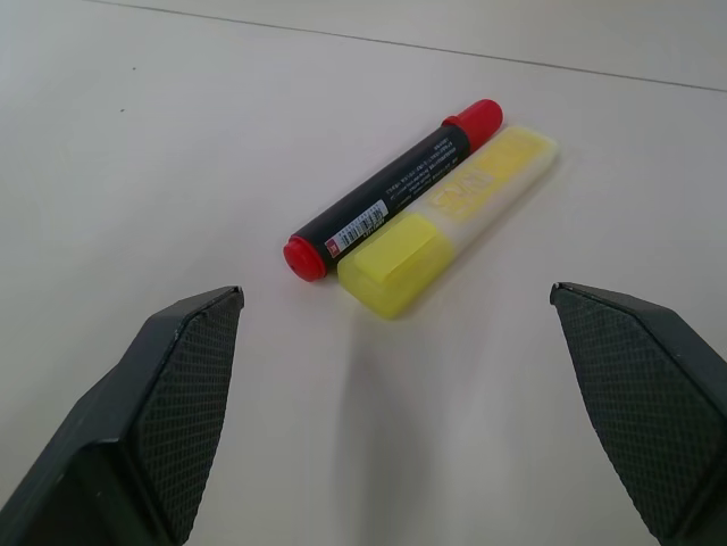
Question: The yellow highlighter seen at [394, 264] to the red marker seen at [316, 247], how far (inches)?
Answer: 1.1 inches

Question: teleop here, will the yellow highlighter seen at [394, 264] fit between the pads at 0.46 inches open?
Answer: No

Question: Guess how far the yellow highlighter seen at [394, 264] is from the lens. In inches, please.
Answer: 5.9 inches

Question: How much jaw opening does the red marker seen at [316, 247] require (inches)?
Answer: 0.7 inches

